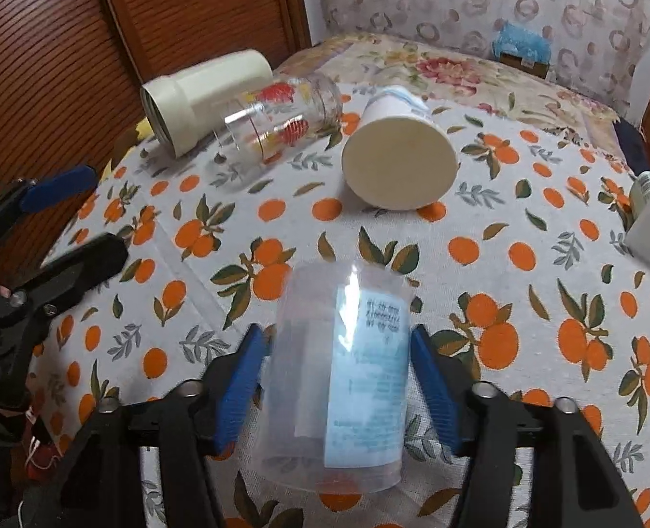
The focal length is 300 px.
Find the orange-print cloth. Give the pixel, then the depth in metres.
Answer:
(507, 297), 0.151 metres

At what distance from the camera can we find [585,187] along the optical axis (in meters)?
0.18

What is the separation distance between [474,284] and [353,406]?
0.11m

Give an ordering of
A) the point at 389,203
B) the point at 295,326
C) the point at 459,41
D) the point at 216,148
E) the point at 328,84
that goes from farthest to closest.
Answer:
1. the point at 459,41
2. the point at 216,148
3. the point at 328,84
4. the point at 389,203
5. the point at 295,326

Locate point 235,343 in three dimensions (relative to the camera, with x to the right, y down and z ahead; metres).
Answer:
(-0.052, 0.046, 0.163)

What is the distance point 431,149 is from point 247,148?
134 mm

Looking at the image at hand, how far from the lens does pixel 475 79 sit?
830 mm

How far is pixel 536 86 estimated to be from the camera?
80.1 cm

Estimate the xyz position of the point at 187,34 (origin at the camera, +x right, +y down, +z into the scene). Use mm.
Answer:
(-445, -715, 650)

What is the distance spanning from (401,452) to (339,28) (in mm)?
2415

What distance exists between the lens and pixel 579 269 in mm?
149

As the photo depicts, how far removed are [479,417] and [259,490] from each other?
0.12 metres

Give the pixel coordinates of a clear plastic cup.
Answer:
(338,365)

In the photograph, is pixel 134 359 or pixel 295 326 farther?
pixel 134 359

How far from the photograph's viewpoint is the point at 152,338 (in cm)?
17.2

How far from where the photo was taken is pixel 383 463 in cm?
8.0

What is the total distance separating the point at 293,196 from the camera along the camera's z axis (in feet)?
0.72

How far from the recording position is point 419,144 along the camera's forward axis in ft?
0.50

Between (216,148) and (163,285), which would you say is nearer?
(163,285)
